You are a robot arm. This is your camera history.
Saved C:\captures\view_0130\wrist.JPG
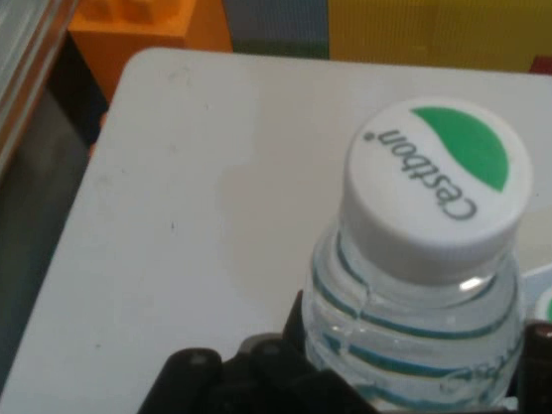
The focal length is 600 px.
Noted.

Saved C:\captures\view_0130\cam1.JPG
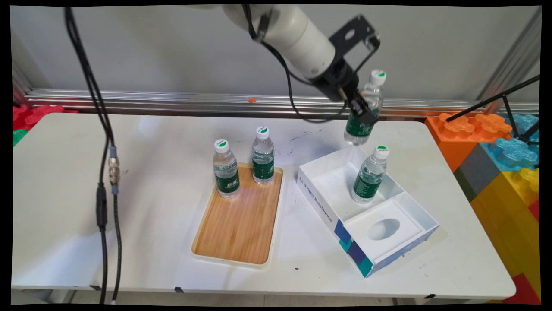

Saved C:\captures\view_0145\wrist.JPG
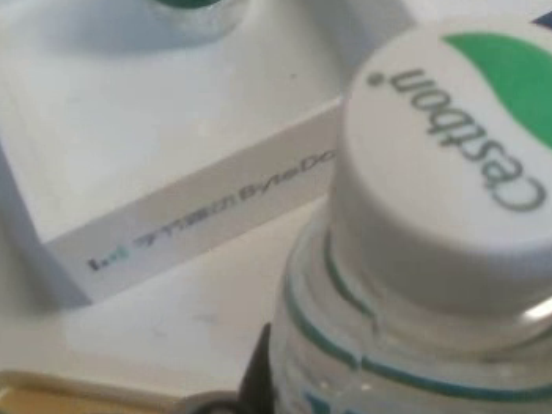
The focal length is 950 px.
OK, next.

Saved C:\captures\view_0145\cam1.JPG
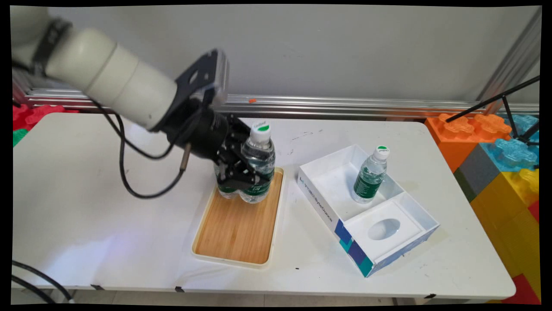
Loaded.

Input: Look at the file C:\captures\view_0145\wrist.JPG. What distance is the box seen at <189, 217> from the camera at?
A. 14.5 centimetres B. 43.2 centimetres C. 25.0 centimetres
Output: B
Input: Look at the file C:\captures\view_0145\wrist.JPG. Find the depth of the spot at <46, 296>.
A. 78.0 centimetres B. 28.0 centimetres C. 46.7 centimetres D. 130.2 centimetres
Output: C
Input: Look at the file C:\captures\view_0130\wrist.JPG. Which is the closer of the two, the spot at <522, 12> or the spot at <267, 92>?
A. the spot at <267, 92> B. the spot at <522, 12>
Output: A
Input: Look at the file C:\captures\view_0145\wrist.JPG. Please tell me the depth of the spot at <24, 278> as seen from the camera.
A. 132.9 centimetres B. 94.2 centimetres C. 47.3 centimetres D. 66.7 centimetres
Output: C
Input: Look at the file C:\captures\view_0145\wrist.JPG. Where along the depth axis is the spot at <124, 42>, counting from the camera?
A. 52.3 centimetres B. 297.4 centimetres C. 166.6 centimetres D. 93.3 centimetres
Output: A
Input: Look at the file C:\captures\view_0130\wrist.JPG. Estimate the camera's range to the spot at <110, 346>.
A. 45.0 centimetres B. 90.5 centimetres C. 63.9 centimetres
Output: A
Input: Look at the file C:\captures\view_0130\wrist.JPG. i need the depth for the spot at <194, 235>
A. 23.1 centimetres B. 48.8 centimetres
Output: B
